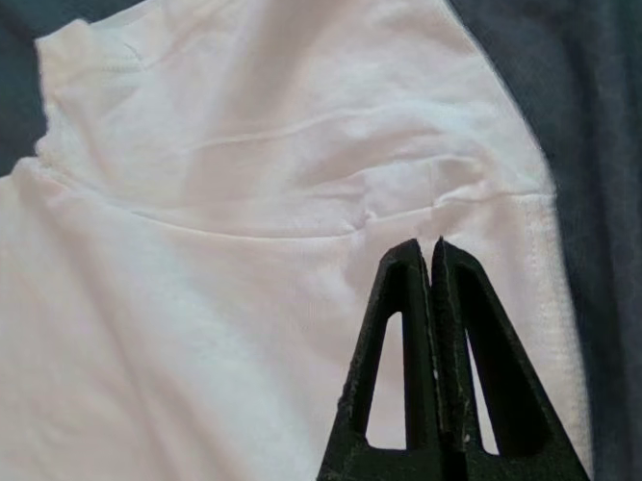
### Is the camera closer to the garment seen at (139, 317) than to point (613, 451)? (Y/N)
N.

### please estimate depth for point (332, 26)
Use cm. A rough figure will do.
I'd estimate 25 centimeters.

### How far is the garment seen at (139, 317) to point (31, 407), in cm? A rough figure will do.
I'd say 10 centimeters.

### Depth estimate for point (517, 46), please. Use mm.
208 millimeters or so.

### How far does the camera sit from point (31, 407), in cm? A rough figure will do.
Around 32 centimeters.

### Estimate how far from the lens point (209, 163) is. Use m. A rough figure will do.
Close to 0.27 meters.

